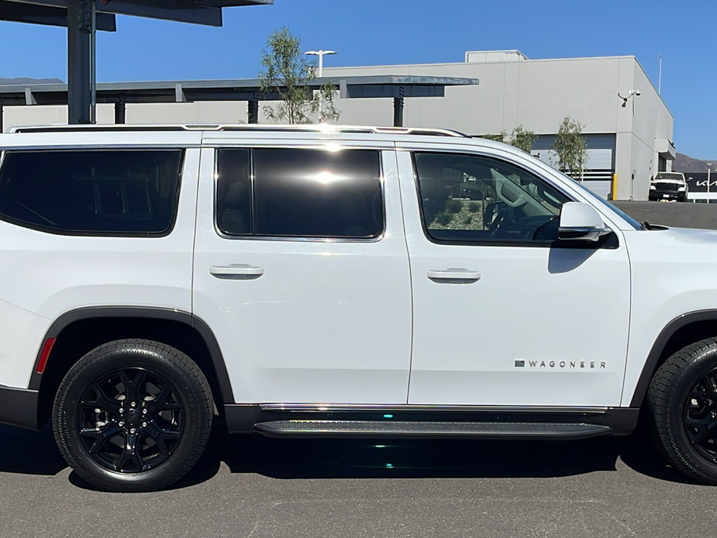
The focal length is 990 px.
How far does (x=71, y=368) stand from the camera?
532 cm

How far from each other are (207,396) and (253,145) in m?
1.37

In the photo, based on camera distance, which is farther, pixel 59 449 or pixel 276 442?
pixel 276 442

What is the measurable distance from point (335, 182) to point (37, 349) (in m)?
1.80

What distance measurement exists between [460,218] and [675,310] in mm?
1235

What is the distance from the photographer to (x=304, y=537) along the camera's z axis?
467 cm

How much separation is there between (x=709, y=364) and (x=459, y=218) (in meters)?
1.54

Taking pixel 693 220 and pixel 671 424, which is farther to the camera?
pixel 693 220

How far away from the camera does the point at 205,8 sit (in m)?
21.6

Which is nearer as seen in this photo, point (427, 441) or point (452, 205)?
point (452, 205)

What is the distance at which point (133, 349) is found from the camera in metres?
5.24

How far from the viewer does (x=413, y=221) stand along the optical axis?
526 centimetres

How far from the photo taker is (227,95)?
36887mm

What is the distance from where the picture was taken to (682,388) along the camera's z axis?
5279mm

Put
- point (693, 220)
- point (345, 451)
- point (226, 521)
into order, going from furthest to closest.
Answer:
point (693, 220) > point (345, 451) > point (226, 521)

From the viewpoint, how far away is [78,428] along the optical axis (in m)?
5.30

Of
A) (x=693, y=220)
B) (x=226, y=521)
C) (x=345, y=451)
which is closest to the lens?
(x=226, y=521)

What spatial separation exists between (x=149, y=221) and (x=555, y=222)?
2.17 m

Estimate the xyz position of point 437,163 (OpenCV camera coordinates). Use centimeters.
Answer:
(43, -57, 539)

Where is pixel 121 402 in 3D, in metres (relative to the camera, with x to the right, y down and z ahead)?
(-1.27, 0.72, 5.34)

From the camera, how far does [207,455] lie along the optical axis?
6090mm

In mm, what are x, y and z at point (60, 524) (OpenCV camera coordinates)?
(-1459, 1250, 4866)

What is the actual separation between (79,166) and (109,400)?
1.27 metres
